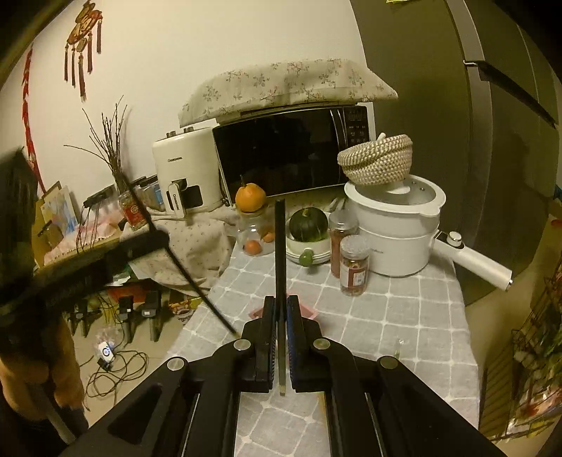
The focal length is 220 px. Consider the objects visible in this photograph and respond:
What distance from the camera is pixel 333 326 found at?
379 mm

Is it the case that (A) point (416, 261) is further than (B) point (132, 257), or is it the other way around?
(A) point (416, 261)

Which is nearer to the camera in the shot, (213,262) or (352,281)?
(352,281)

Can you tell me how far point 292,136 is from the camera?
1.740 ft

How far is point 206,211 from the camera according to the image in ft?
2.28

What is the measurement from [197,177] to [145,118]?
1.579 ft

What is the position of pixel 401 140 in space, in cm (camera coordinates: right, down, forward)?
(23.1, -20.7, 33.6)

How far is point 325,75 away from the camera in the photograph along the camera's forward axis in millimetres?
424

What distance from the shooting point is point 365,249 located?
1.198ft

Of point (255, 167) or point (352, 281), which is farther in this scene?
point (255, 167)

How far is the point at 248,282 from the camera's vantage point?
1.691ft

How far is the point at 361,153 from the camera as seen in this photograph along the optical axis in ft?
1.20

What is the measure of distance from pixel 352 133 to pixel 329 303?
18.13 inches

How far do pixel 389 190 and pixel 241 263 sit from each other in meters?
0.41

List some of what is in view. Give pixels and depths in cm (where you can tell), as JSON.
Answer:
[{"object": "floral cloth", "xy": [288, 84], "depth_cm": 43.7}, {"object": "grey fridge", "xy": [439, 105], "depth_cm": 37.4}, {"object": "air fryer", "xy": [183, 169], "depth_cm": 60.2}, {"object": "pale wall", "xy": [176, 53]}, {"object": "microwave", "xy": [292, 151], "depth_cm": 55.4}, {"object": "beige floor", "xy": [158, 347], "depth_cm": 72.2}]

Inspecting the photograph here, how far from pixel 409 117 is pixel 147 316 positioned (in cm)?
124.3

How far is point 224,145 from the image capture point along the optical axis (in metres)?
0.53

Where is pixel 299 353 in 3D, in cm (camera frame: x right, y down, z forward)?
(0.6, 4.1, 7.6)
